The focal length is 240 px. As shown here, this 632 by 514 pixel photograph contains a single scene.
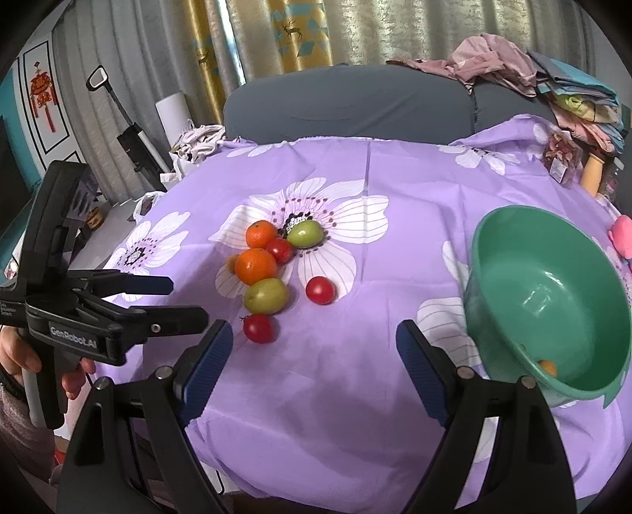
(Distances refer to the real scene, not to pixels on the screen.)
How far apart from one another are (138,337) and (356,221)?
0.874 feet

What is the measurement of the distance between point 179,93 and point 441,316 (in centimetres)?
140.1

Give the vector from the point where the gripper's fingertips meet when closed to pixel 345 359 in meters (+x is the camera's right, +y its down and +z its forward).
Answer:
(0.022, 0.048, 0.060)

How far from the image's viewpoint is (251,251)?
0.858 ft

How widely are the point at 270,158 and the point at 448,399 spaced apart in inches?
22.75

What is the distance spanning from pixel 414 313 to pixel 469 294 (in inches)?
2.02

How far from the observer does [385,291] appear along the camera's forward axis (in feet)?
0.729

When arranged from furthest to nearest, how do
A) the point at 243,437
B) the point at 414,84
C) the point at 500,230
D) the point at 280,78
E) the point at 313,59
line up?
1. the point at 313,59
2. the point at 280,78
3. the point at 414,84
4. the point at 500,230
5. the point at 243,437

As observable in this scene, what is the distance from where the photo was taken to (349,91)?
54.6 cm

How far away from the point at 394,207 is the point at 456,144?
16.62 inches

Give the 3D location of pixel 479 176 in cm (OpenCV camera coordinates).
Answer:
(30.6, -15.6, 36.4)

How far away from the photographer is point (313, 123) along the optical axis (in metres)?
0.620

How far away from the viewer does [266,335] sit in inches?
8.41

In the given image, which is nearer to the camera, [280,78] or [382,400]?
[382,400]

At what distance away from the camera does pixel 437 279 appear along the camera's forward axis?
20.8cm

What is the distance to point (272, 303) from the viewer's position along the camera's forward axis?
229 millimetres

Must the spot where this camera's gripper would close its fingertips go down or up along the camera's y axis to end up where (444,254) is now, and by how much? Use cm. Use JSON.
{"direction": "up", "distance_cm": 4.2}

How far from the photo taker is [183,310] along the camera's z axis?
13.0 centimetres

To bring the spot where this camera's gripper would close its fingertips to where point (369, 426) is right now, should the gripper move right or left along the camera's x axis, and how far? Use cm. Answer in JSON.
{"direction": "right", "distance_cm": 3.5}

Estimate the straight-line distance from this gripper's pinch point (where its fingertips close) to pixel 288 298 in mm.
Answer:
117

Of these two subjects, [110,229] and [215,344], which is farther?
[110,229]

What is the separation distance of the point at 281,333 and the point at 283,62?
1.179 metres

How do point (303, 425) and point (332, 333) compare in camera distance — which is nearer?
point (303, 425)

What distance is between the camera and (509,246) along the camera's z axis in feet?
0.705

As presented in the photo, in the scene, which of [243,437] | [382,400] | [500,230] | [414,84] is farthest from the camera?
[414,84]

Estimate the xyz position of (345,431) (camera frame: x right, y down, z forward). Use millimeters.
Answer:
(19, 116, 132)

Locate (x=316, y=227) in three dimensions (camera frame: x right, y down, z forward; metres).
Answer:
(-0.001, -0.039, 0.297)
